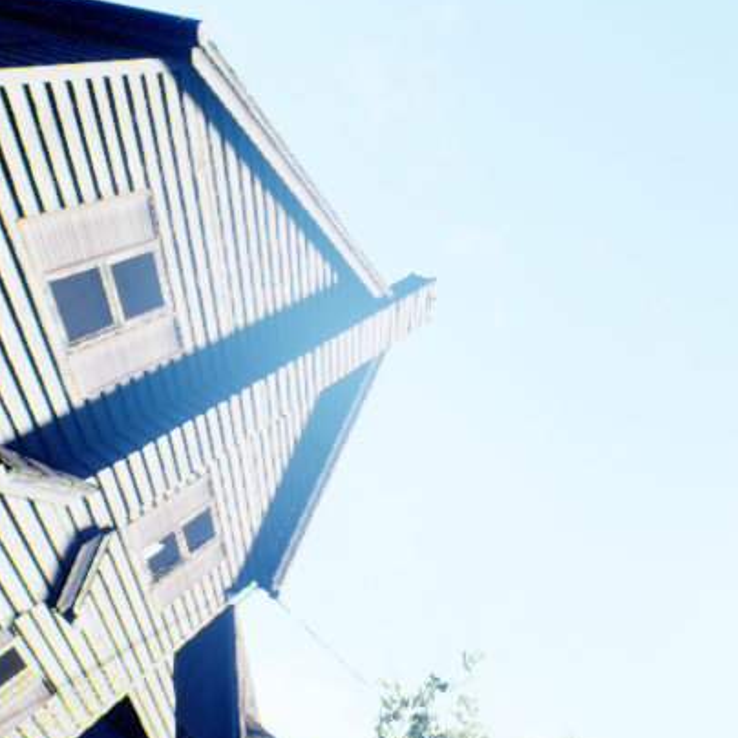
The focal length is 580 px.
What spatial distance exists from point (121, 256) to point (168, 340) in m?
1.47

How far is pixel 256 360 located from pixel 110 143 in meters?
4.14

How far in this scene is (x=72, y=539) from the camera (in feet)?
27.3

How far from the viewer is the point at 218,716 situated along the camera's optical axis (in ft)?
81.2

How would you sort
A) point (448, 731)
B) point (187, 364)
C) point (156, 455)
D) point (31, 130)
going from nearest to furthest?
1. point (31, 130)
2. point (156, 455)
3. point (187, 364)
4. point (448, 731)

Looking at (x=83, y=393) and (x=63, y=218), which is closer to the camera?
(x=63, y=218)

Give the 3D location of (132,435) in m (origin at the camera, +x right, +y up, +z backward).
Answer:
(-3.42, -1.03, -8.93)

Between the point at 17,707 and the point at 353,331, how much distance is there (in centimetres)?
825

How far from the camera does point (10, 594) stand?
7877 millimetres

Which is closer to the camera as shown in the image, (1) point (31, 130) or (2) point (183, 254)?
(1) point (31, 130)

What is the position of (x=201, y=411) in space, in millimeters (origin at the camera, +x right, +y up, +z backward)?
(-2573, -719, -9420)

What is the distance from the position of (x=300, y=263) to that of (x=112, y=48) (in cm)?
395

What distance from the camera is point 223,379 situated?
10.2 metres

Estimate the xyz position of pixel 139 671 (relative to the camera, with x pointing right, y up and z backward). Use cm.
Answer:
(-438, -585, -1135)

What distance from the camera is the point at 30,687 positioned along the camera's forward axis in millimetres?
9410

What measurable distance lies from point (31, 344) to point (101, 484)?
206cm

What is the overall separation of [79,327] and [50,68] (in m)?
6.09

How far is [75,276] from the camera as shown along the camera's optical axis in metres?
11.5

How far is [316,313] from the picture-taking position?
1163 cm

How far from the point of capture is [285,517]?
1341cm

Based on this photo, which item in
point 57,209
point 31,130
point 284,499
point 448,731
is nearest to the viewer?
point 31,130

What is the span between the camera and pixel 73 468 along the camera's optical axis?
27.4 feet

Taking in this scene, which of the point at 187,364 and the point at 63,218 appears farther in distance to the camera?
the point at 187,364
